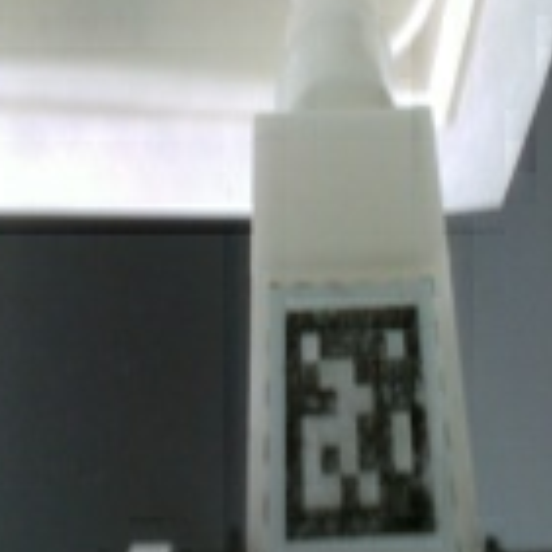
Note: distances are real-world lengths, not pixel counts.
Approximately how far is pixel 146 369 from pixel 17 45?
0.121 meters

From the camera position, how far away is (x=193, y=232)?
0.213 meters

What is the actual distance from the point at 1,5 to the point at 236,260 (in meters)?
0.096

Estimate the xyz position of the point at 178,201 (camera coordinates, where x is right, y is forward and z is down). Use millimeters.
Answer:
(-25, 162, -11)

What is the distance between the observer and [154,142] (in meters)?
0.153

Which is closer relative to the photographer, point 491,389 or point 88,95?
point 88,95

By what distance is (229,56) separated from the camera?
0.474ft

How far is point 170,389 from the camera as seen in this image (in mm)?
259

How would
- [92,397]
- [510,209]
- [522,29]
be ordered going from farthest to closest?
1. [92,397]
2. [510,209]
3. [522,29]

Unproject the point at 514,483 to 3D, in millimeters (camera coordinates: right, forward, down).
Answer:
(126, 318, 62)

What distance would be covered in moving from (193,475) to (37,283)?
98 mm

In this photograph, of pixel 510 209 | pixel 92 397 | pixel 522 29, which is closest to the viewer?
pixel 522 29

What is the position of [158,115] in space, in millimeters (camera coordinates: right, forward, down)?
(-28, 149, -21)

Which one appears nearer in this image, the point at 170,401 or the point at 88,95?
the point at 88,95

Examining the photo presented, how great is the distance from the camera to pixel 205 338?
0.244 metres

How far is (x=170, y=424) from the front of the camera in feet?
0.892

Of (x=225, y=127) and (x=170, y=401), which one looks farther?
(x=170, y=401)

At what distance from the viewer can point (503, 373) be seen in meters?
0.266

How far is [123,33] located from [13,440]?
0.164 meters

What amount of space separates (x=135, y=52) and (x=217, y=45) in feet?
0.060

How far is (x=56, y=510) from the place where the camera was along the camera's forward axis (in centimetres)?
30.4

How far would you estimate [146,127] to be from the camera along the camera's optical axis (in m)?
0.151

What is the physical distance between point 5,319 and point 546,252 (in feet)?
0.655
